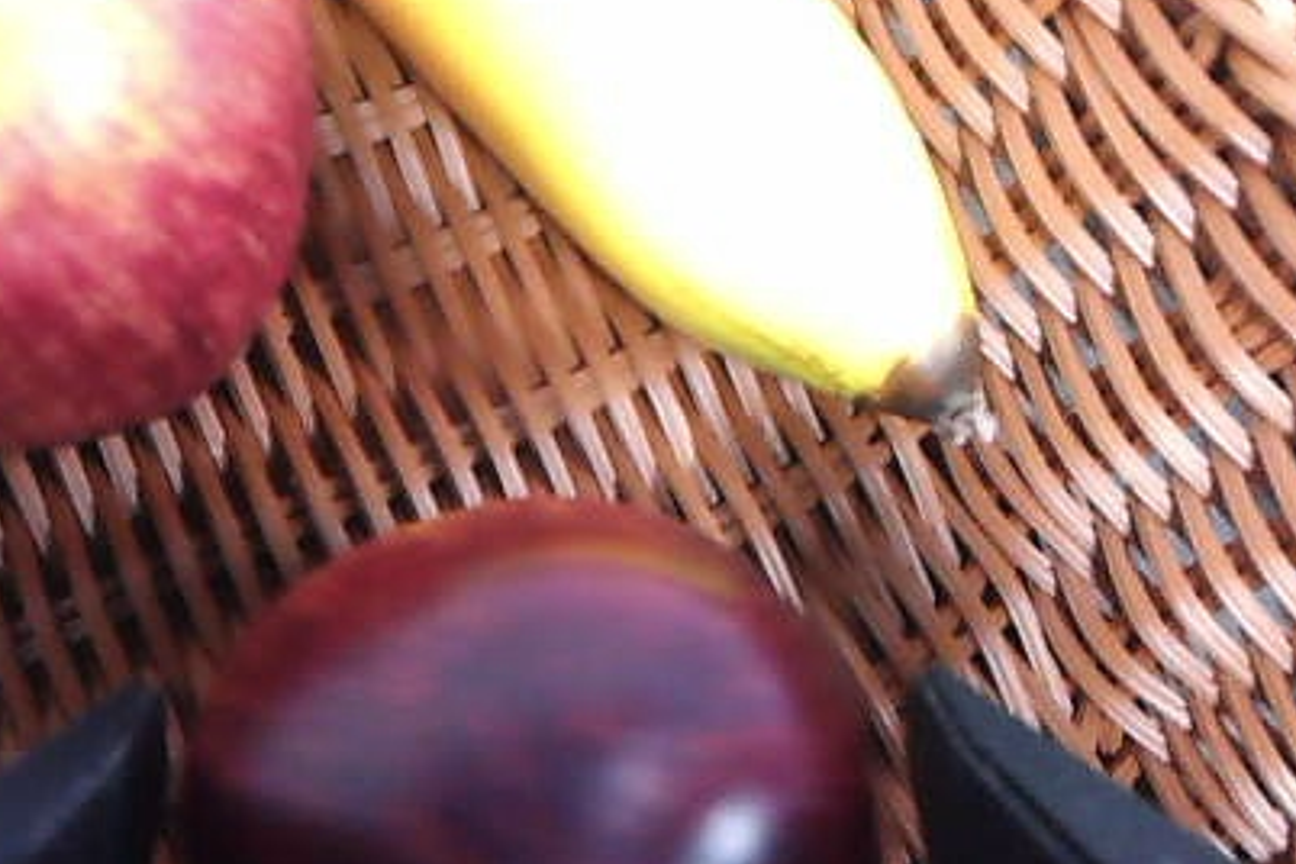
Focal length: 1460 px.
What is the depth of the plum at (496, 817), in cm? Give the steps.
Actual size ≈ 5.2 cm
Opposite edges: (182, 817), (875, 817)
Size in pixels = 875 - 182 = 693 px
Distance from the camera = focal length · actual size / size in pixels = 1460 · 5.2 / 693 = 11.0 cm
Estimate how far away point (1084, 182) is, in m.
0.149
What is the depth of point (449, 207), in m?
0.181
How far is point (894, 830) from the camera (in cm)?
16.2
